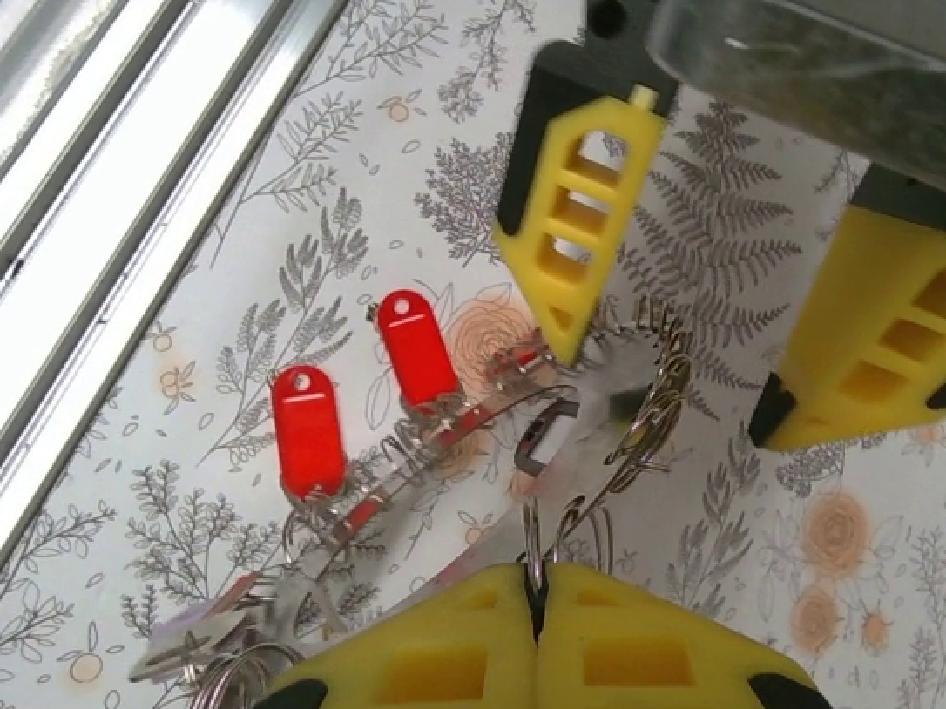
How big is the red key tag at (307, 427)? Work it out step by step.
Real size ≈ 4.5 cm
Edge pixels: (298, 365), (317, 489)
Size in the image = √((317 − 298)² + (489 − 365)²) = 125 px
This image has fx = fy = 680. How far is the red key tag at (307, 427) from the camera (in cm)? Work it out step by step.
Depth = focal length × real size / size in the image = 680 × 4.5 / 125 = 24.5 cm
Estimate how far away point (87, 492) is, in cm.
22.3
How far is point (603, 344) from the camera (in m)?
0.28
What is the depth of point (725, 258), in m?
0.32
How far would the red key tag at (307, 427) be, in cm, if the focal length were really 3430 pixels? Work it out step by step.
Depth = focal length × real size / size in the image = 3430 × 4.5 / 125 = 123.5 cm
